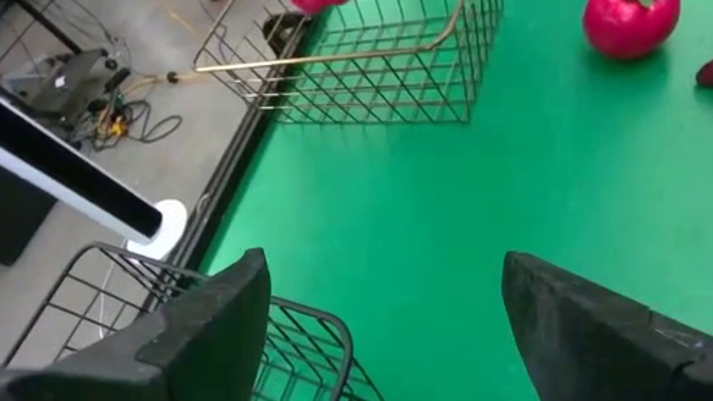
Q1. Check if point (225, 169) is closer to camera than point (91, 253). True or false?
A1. true

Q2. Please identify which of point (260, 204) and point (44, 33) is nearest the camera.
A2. point (260, 204)

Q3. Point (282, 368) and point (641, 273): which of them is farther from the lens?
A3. point (282, 368)

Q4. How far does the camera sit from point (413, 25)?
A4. approximately 22 inches

